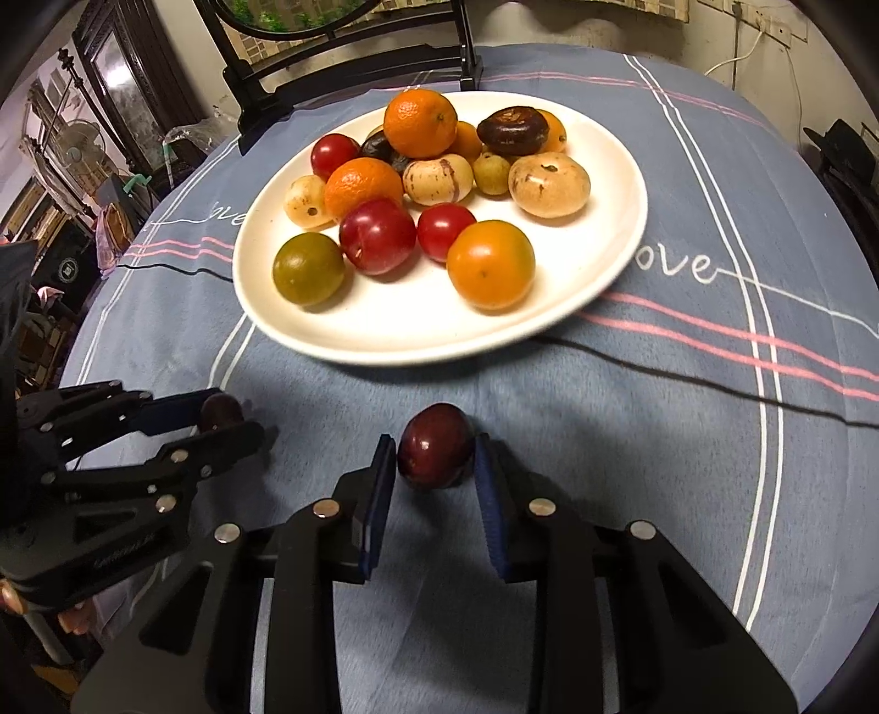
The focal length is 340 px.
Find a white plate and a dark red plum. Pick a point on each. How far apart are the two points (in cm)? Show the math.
White plate: at (417, 335), depth ≈ 15.3 cm
Dark red plum: at (436, 452), depth ≈ 11.0 cm
Offset across the image ≈ 4.3 cm
Depth offset = 15.3 - 11.0 = 4.3 cm
Distance = sqrt(offset across the image^2 + depth offset^2) = sqrt(4.3^2 + 4.3^2) = 6.1 cm
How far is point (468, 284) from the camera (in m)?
0.137
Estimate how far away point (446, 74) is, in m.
0.345
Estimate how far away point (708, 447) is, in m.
0.104
